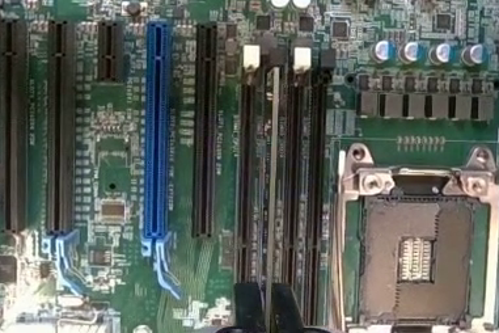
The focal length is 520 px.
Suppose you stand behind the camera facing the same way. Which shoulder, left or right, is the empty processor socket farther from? left
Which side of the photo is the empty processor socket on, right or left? right
